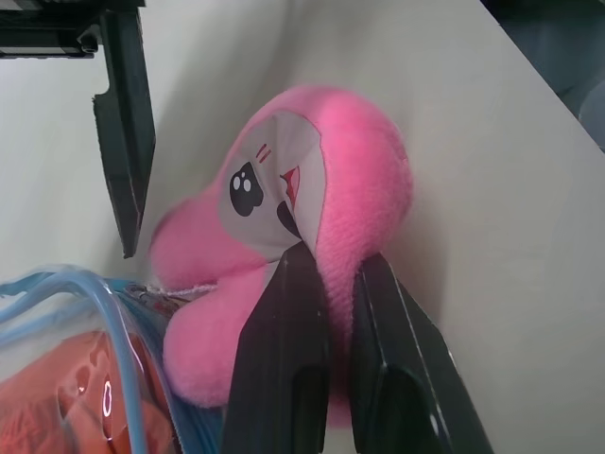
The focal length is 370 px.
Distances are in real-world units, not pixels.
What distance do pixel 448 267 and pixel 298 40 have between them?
16.8 cm

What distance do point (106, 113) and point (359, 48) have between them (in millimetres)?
140

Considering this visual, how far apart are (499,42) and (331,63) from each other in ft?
0.28

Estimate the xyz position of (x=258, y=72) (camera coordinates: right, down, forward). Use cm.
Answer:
(-2.7, -9.5, 22.7)

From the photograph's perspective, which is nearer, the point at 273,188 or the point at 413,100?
the point at 273,188

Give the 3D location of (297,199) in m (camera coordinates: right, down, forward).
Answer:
(-0.001, -0.007, 0.086)

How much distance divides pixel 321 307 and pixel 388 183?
31mm

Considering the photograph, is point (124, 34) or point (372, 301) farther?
point (124, 34)

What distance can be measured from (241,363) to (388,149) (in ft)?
0.18

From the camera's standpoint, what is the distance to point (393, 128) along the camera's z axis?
0.304 ft

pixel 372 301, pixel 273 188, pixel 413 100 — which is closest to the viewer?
pixel 372 301

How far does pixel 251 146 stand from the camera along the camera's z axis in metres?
0.11

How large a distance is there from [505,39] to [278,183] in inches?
6.04

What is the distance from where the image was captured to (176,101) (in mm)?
241

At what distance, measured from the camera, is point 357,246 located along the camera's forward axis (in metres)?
0.07

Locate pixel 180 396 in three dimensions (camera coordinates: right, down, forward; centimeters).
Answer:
(-3.4, 4.7, 10.2)

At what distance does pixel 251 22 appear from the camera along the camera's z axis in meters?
0.25

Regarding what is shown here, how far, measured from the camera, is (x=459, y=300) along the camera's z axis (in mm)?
132

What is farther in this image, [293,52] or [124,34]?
[293,52]

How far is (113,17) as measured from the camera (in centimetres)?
12.4

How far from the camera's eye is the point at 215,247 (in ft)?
0.42

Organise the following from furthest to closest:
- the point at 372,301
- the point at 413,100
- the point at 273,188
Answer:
the point at 413,100 > the point at 273,188 > the point at 372,301

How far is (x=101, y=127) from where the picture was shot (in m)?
0.13
